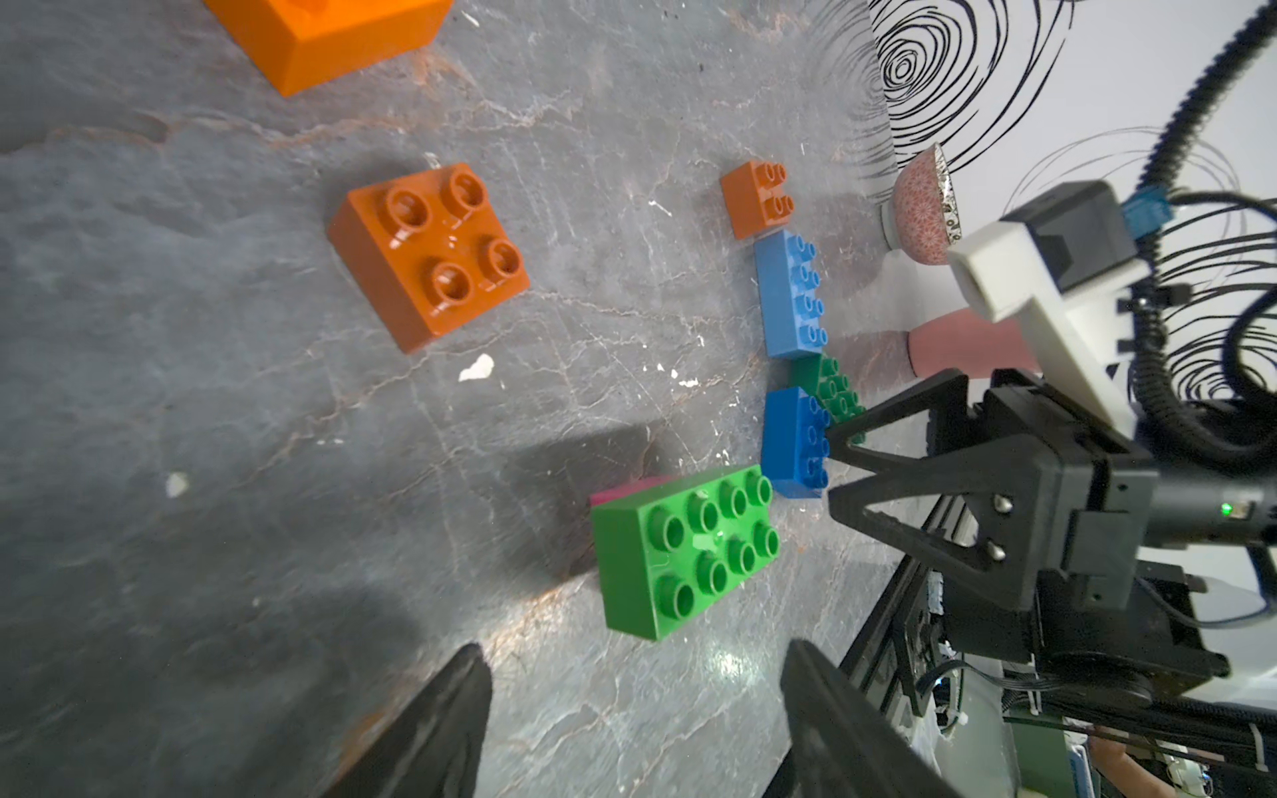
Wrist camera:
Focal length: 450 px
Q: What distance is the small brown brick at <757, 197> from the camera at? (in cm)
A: 23.0 centimetres, roughly.
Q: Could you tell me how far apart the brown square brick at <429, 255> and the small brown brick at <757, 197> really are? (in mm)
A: About 183 millimetres.
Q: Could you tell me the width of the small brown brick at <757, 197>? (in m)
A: Roughly 0.034 metres.
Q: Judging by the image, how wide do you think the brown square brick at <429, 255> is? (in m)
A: Approximately 0.036 metres.
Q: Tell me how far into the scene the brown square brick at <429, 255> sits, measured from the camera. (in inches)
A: Roughly 4.0 inches from the viewpoint.
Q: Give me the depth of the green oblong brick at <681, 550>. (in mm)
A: That's 119 millimetres.
